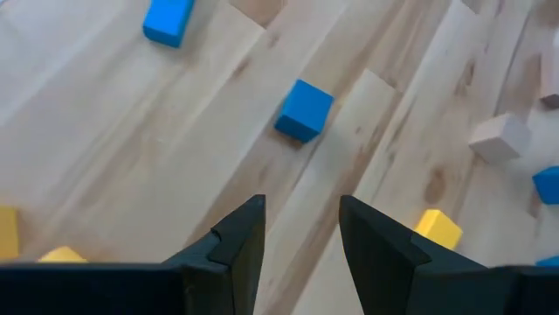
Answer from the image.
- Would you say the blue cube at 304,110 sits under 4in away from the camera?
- No
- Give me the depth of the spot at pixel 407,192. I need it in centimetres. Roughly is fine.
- 24cm
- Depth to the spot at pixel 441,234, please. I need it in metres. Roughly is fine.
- 0.22m
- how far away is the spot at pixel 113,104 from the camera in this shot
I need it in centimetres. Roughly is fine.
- 19cm
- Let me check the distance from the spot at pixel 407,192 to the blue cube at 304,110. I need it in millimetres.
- 118mm
